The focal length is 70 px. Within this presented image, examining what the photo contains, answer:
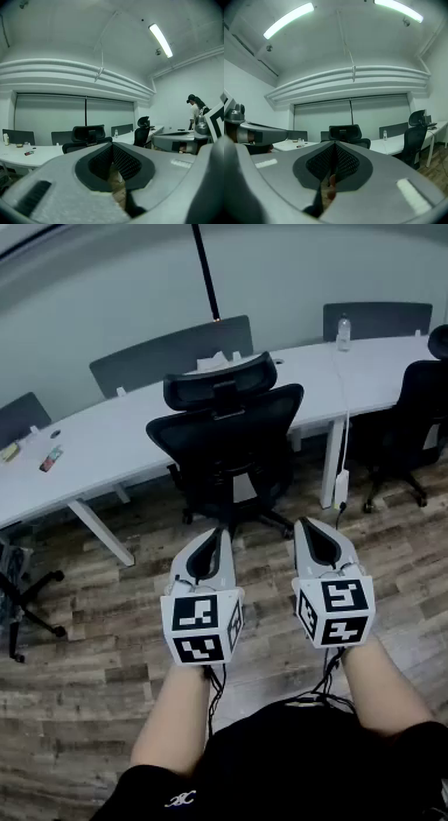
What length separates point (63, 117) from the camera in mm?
1180

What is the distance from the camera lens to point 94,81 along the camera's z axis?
125.6cm

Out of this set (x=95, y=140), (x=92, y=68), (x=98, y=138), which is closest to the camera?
(x=95, y=140)

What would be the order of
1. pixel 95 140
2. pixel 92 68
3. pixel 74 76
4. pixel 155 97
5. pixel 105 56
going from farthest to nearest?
1. pixel 155 97
2. pixel 105 56
3. pixel 74 76
4. pixel 92 68
5. pixel 95 140

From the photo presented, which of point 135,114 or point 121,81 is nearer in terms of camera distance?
point 121,81

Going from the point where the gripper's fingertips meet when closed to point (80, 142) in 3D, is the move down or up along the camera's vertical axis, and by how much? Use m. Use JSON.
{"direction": "down", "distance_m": 0.219}

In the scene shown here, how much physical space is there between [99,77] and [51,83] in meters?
0.971

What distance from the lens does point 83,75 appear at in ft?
3.360

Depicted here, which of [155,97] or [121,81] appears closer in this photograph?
[121,81]

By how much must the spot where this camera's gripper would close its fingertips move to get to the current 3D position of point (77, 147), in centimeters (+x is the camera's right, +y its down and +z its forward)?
(-30.0, 25.8, 38.5)

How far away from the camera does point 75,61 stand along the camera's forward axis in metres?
0.745

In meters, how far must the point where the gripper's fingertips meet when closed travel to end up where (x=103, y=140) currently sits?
0.597

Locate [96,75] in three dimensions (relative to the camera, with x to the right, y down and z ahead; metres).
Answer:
(-0.277, -0.683, 1.117)

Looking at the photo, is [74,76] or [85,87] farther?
[85,87]

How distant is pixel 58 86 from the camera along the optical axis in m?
1.028

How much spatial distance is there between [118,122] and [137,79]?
5.849 ft

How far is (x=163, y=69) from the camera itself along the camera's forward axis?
1.953 metres

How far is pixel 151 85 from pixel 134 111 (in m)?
1.376

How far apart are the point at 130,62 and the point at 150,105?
195.4 cm

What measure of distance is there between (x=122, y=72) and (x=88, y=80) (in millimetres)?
1182

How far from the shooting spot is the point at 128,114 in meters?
2.179

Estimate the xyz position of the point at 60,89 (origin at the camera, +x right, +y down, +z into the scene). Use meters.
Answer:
(-1.029, -0.460, 1.063)

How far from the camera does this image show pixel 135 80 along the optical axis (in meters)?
2.242

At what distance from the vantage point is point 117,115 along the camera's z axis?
191.5cm

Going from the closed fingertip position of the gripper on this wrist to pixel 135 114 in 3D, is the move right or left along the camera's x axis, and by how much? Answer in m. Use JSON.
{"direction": "right", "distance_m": 0.830}

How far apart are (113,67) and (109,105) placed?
114.8cm

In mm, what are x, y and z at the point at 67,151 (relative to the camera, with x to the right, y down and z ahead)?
(-381, 342, 455)
